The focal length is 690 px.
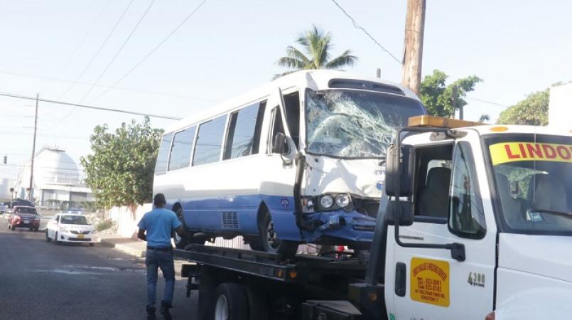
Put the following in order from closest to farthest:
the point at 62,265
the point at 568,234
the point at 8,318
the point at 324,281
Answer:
1. the point at 568,234
2. the point at 324,281
3. the point at 8,318
4. the point at 62,265

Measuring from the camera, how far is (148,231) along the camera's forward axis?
33.9 ft

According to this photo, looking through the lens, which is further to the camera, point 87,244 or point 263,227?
point 87,244

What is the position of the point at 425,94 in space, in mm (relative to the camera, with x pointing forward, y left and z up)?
(25047, -5069, 2392)

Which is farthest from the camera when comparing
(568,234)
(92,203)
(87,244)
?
(92,203)

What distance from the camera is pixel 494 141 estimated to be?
460 cm

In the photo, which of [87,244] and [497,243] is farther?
[87,244]

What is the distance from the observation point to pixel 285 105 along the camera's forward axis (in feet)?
26.6

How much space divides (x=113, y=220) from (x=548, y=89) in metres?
30.6

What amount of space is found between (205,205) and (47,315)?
295 centimetres

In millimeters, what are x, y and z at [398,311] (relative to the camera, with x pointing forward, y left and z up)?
(5188, -846, -1143)

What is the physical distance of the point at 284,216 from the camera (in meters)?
7.61

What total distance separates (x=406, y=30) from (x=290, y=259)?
576cm

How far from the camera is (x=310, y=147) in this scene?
24.4 ft

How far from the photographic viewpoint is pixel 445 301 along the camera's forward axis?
4656 millimetres

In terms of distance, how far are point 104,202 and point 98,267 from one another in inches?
763

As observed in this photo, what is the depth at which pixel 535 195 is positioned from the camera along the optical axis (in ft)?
14.3

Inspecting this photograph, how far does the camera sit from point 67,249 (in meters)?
27.0

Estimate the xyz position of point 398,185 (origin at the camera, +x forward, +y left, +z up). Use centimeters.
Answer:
(449, -73, -17)

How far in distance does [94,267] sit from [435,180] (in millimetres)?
15965

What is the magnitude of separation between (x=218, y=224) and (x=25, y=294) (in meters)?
5.05

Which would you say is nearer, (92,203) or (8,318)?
(8,318)

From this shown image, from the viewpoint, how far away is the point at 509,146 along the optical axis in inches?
179
